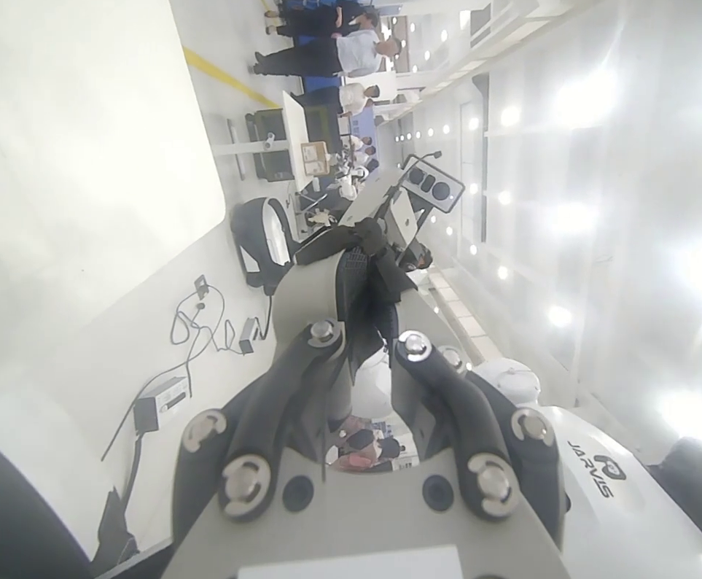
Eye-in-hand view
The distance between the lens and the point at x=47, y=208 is 0.32 m.
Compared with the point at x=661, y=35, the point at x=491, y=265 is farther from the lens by 3.24 m.
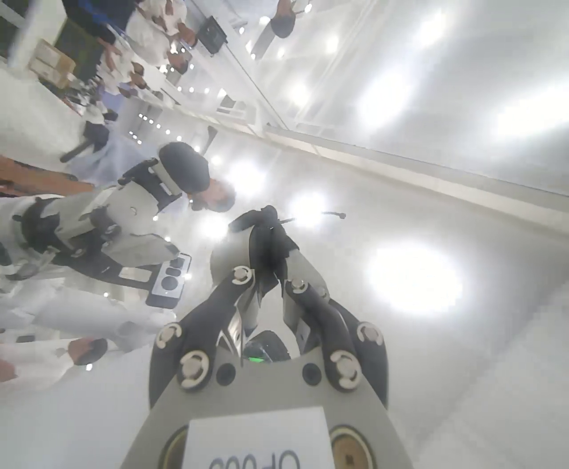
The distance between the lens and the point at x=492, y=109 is 3.42 m.
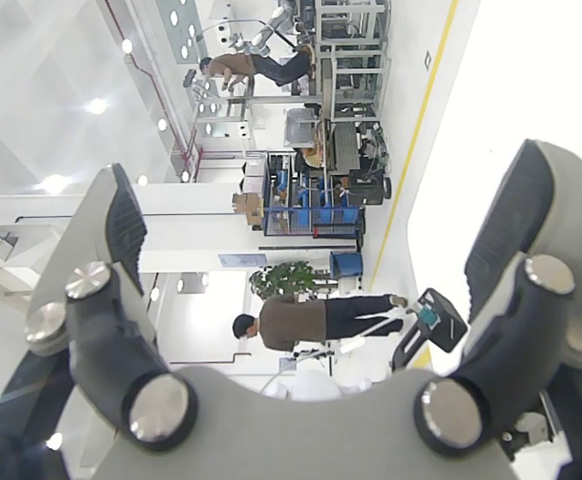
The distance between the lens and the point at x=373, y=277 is 5.45 m.
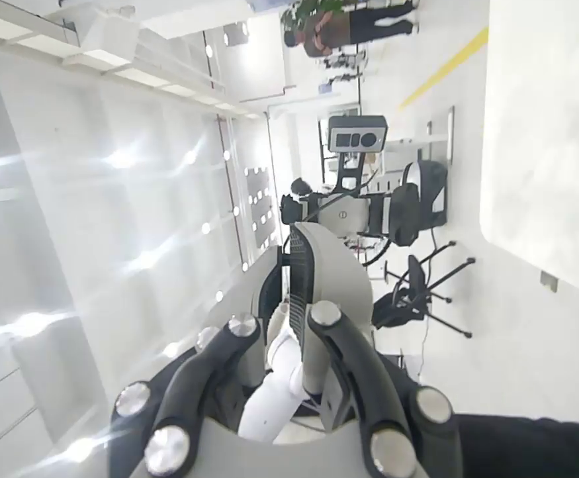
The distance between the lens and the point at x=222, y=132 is 7.12 m.
